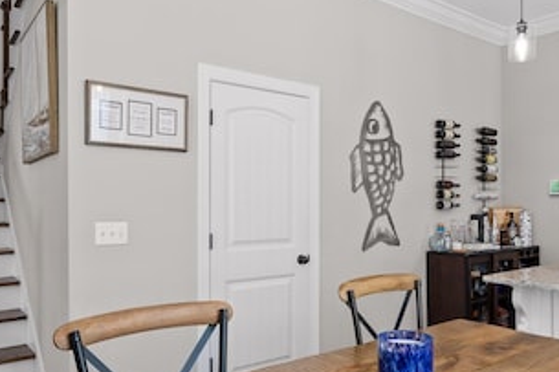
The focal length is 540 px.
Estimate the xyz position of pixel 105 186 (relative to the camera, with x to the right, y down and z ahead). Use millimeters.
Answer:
(-818, 4, 2624)

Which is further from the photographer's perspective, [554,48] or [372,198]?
[554,48]

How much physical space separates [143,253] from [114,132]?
0.61 metres

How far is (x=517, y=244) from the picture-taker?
14.4ft

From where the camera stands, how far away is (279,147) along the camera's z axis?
10.8ft

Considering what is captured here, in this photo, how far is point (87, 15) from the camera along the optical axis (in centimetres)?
260

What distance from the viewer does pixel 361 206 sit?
12.1 feet

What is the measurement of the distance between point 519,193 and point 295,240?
2416 millimetres

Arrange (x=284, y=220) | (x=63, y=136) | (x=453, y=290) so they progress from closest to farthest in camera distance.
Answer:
1. (x=63, y=136)
2. (x=284, y=220)
3. (x=453, y=290)

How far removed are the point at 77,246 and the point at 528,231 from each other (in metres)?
3.62

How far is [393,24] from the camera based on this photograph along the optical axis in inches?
155

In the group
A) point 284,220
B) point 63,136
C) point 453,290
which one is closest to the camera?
point 63,136

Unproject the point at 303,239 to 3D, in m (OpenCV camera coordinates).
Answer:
(0.16, 0.33, 3.35)

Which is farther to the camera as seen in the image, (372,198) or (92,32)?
(372,198)

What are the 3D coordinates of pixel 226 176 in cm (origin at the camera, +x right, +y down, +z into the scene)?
(-29, -5, 305)

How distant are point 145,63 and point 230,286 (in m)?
1.27

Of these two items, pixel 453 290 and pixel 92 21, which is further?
pixel 453 290

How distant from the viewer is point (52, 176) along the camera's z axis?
2.80 meters

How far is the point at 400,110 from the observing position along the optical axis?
3.95 meters

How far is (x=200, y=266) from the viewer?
292cm

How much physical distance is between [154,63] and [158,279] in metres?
1.09

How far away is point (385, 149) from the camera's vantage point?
384cm

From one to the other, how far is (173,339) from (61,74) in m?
1.41
